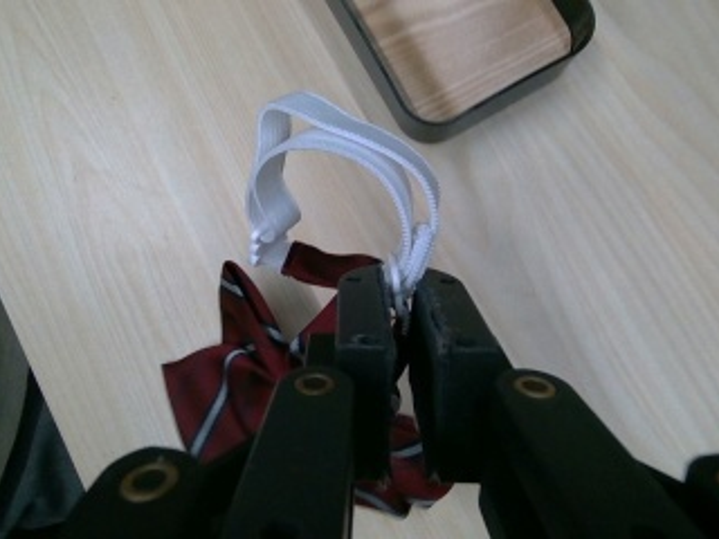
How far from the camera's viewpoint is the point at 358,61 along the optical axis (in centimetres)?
25.9

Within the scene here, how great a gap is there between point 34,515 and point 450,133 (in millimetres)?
398

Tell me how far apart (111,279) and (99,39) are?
0.133 meters

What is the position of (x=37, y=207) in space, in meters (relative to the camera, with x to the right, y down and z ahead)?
(-0.174, -0.033, 0.258)

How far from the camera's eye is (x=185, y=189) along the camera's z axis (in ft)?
0.840

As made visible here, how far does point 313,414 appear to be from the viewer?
0.066m

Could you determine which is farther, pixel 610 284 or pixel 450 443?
pixel 610 284

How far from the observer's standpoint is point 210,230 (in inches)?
10.02

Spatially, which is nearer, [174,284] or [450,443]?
[450,443]

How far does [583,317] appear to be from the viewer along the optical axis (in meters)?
0.248

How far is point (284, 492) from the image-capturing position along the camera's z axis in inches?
2.08

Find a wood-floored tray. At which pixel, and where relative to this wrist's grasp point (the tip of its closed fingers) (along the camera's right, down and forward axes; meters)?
[434, 126], offset (0.028, -0.072, 0.113)

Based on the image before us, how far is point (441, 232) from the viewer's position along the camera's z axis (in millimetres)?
252

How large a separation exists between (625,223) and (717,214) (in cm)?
4.6

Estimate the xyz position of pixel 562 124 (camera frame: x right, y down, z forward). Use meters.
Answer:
(0.105, -0.075, 0.254)

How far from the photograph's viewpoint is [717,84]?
0.831 ft

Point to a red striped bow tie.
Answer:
(221,382)

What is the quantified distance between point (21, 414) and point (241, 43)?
289 mm
